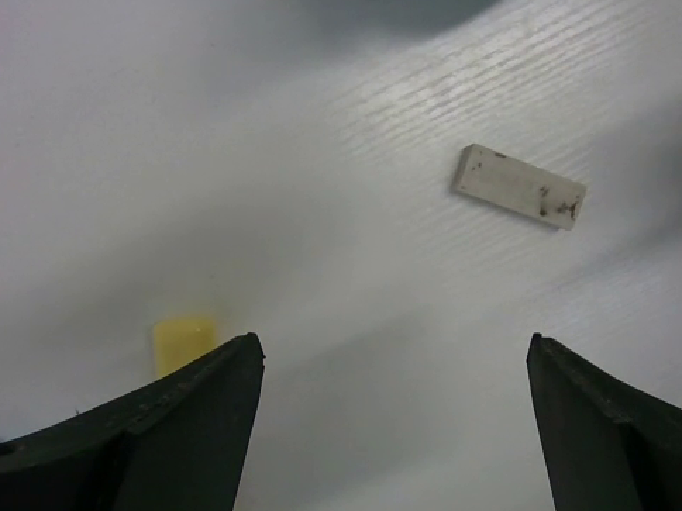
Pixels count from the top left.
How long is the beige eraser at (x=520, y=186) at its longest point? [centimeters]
About 5.7cm.

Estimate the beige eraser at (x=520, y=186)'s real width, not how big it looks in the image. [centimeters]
About 2.2cm.

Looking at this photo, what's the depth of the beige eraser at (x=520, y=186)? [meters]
About 0.233m.

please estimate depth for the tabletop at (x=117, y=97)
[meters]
About 0.211m.

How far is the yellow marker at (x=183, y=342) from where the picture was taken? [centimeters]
About 22.0cm.

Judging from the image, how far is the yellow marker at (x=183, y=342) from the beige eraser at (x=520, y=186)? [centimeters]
About 15.2cm.

